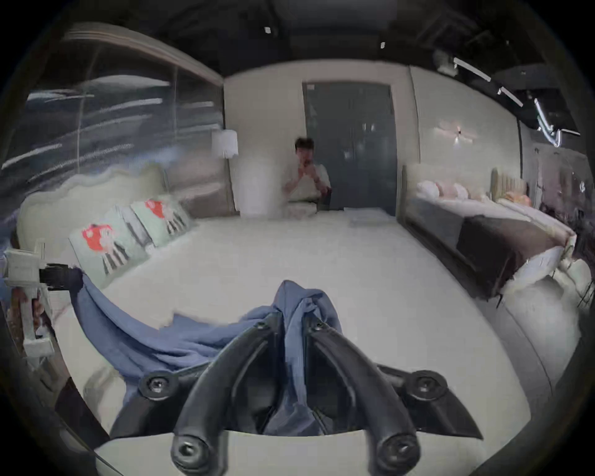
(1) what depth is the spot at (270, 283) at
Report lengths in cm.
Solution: 53.9
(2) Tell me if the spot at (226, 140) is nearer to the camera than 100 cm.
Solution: no
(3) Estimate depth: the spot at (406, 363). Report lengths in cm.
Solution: 24.5
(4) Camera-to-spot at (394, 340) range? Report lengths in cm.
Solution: 30.2
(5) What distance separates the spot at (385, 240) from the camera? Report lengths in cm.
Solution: 75.6
